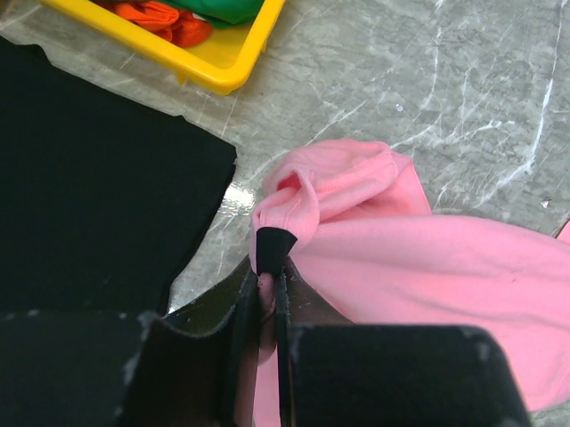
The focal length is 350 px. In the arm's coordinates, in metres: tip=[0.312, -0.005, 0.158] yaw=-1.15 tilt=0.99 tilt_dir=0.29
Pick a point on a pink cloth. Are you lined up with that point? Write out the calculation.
Pink cloth: at (349, 196)
Spot straight below the gripper: (244, 252)
Gap right in the image ≈ 0.070 m
Gap up in the image ≈ 0.041 m
Image right, in the arm's axes = (cos(yaw), sin(yaw)) = (cos(-1.15), sin(-1.15)) = (0.408, -0.913)
Image up, in the arm's axes = (-sin(yaw), cos(yaw)) = (0.913, 0.408)
Move = gap right × image right + gap up × image up = 0.070 × (0.408, -0.913) + 0.041 × (0.913, 0.408) = (0.066, -0.047) m
New position = tip + move = (0.312, -0.005) + (0.066, -0.047) = (0.378, -0.052) m
Length of the move = √(0.066² + (-0.047)²) = 0.081 m
Lined up (within 0.02 m)? 0.081 ≥ 0.02, so no
